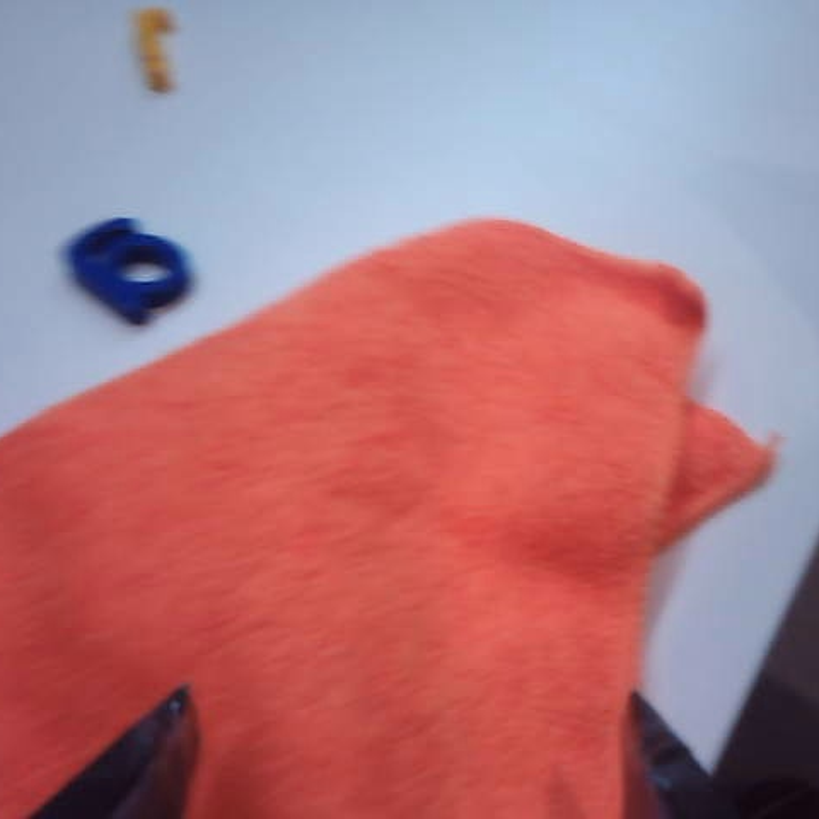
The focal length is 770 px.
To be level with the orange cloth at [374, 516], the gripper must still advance 5.1 centimetres.
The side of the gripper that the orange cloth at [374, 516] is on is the left.
